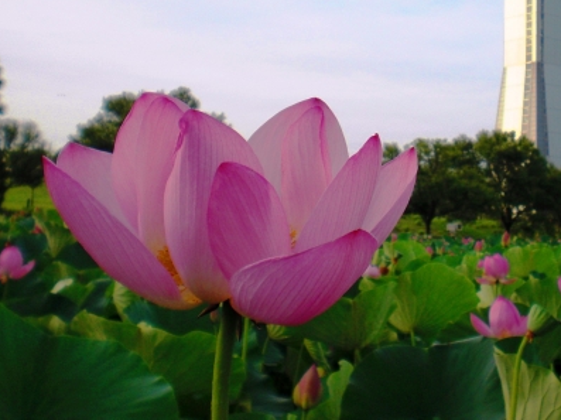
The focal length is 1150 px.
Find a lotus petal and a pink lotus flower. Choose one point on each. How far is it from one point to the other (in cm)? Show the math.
Lotus petal: pixel (195, 197), depth ≈ 72.9 cm
Pink lotus flower: pixel (301, 215), depth ≈ 73.5 cm
Offset in the image plane ≈ 6.8 cm
Depth offset = 73.5 − 72.9 = 0.6 cm
Distance = √(offset in the image plane² + depth offset²) = √(6.8² + 0.6²) = 6.8 cm
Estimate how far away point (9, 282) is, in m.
0.826
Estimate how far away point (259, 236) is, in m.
0.729
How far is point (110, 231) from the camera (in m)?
0.729
